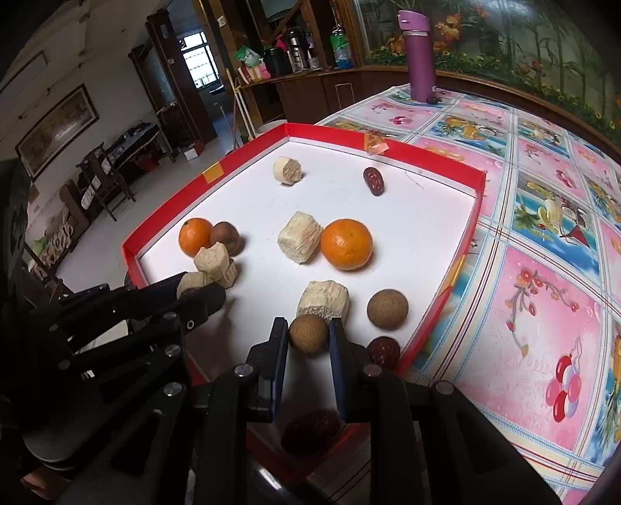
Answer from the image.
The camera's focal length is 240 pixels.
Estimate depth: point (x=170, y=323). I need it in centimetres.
It's about 9.5 centimetres away.
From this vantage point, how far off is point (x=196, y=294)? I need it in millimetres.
Close to 124 millimetres.
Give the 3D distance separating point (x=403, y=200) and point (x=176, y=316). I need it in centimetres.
18.9 centimetres
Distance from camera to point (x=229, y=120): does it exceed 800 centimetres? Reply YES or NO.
NO
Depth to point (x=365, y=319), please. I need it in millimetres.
It's 133 millimetres away.
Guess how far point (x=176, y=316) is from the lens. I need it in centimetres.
Somewhere near 10.1 centimetres.
